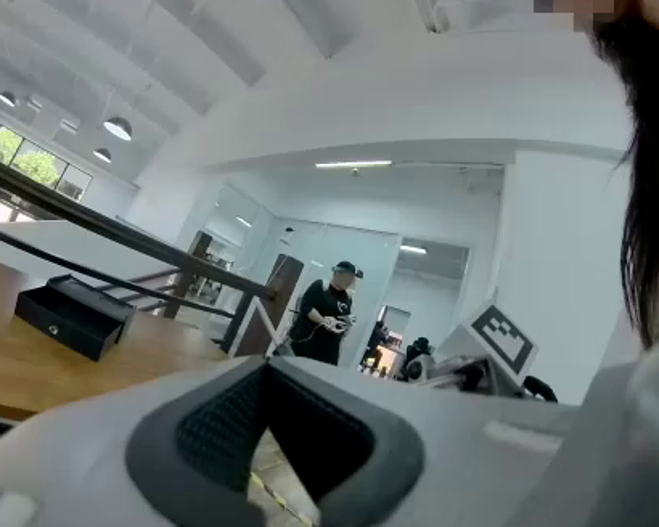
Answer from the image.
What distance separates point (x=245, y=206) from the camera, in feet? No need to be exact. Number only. 15
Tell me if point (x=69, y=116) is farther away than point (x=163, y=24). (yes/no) Yes.
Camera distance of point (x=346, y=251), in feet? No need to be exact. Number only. 13
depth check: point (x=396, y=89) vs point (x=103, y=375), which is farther point (x=396, y=89)
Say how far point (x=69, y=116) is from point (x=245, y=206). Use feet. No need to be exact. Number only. 18
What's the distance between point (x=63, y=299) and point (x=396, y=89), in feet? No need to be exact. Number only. 8
